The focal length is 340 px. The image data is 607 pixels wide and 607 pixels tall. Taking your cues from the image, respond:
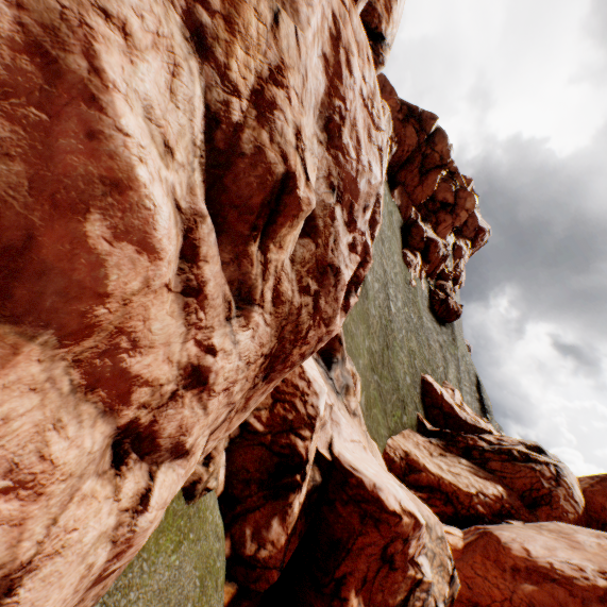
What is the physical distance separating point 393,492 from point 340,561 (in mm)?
2122

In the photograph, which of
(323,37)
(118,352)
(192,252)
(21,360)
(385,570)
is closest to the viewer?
(21,360)

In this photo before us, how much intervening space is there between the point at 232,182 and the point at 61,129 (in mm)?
1213

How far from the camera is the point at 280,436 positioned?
813 centimetres

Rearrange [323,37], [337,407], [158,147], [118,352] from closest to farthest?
[158,147] < [118,352] < [323,37] < [337,407]

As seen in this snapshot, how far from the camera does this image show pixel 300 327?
3859 mm

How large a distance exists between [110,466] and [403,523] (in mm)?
8675

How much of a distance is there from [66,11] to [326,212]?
8.81 ft

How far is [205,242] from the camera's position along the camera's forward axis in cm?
246

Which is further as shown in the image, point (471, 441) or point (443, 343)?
point (443, 343)

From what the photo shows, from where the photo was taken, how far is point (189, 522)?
18.2 feet

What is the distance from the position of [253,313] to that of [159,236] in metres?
1.41

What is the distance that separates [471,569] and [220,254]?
21.5 metres

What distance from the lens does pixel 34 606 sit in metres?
2.03

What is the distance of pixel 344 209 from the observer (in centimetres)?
412

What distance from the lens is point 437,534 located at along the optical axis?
1230 centimetres

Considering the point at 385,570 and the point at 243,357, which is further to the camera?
the point at 385,570

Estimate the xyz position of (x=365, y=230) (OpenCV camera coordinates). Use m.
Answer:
(0.81, -0.97, 4.52)

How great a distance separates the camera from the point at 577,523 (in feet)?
84.7

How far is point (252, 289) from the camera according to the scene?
3154 mm

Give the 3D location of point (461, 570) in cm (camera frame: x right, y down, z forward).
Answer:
(802, 1353, 1716)

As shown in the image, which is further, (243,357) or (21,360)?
(243,357)

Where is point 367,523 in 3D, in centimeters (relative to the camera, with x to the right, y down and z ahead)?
(159, 551, 845)
